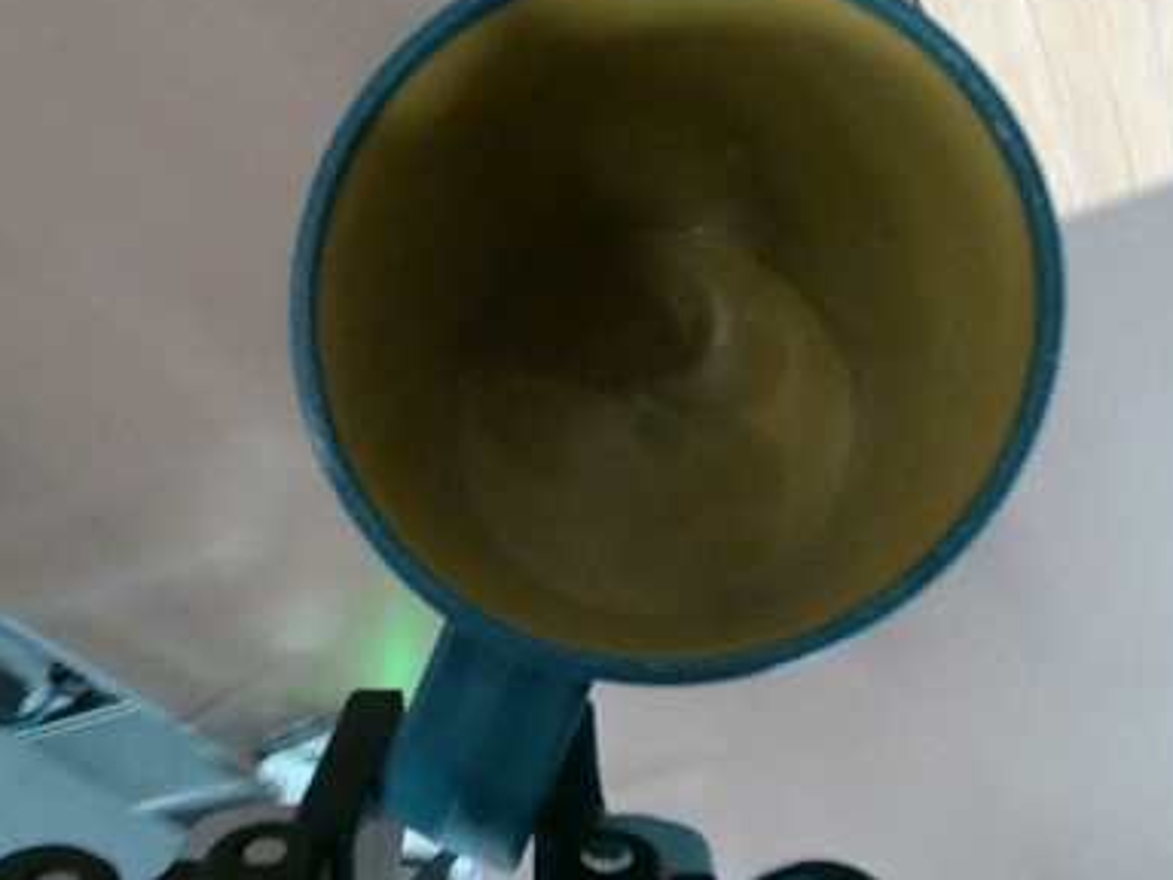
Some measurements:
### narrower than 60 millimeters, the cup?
No.

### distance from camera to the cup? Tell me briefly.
The cup sits 216 millimeters from the camera.

